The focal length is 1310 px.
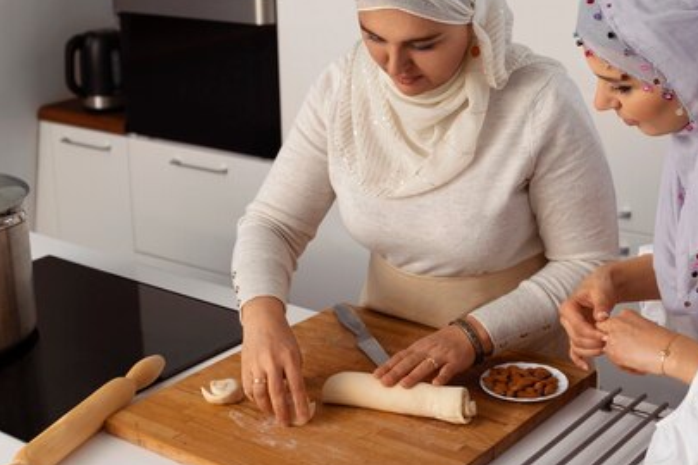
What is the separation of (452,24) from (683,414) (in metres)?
0.59

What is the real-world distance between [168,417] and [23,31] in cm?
233

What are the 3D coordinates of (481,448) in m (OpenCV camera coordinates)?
(0.14, 0.22, 1.36)

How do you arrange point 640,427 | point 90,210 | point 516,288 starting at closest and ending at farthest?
point 640,427 < point 516,288 < point 90,210

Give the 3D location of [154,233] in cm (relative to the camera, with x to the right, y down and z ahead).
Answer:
(-52, 0, 348)

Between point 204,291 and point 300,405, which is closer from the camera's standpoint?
point 300,405

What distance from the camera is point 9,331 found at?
169cm

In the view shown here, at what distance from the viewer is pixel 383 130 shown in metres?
1.75

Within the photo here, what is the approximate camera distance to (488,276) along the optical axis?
1.78 meters

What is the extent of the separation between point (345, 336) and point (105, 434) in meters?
0.35

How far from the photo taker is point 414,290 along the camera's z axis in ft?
5.92

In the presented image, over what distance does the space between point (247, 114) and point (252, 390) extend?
5.78 ft

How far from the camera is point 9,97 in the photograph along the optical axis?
356 cm

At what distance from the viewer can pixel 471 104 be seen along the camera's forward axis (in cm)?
167

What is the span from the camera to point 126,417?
4.79 feet

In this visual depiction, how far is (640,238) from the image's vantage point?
2.63 metres

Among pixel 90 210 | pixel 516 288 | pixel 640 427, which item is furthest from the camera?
pixel 90 210

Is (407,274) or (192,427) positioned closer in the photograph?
(192,427)

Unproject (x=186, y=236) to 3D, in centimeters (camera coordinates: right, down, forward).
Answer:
(-42, 1, 340)

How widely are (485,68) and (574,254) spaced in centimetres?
27

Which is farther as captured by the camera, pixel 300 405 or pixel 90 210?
pixel 90 210

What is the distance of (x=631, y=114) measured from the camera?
4.18ft

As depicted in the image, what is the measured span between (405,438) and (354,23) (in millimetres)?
1659
